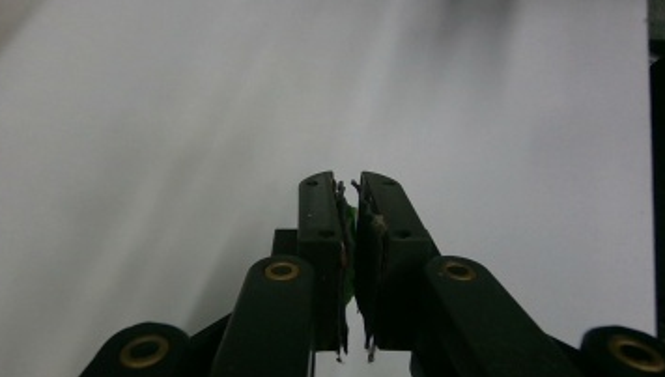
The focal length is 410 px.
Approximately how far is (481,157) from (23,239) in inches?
7.14

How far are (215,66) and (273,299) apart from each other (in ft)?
0.456

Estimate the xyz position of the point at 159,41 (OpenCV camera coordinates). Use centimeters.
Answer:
(-7.7, -6.6, 17.7)

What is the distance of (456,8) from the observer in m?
0.214

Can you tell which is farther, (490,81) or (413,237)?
(490,81)

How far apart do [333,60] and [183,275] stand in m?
0.115

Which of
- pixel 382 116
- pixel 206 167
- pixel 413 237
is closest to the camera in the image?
pixel 413 237

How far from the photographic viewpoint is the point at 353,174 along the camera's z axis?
16.7 cm

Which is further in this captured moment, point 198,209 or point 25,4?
point 25,4

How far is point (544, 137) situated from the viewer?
0.190m

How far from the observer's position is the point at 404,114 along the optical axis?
0.599 feet

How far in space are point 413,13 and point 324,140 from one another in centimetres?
9.0

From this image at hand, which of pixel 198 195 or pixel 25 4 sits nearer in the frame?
pixel 198 195

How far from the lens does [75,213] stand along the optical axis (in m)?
0.142

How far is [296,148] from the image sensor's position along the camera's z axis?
0.548ft

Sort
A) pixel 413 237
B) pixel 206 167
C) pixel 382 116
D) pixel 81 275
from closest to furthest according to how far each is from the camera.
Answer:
pixel 413 237
pixel 81 275
pixel 206 167
pixel 382 116

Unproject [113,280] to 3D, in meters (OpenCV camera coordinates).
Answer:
(-0.076, 0.032, 0.135)

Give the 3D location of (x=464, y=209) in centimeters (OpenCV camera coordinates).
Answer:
(5.3, 0.9, 16.8)

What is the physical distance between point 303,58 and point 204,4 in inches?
2.17

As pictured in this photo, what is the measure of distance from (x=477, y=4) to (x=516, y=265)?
0.139 m

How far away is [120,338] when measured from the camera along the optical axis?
0.058 meters

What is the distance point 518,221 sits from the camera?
0.560 ft

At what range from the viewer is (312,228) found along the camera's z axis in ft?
0.278
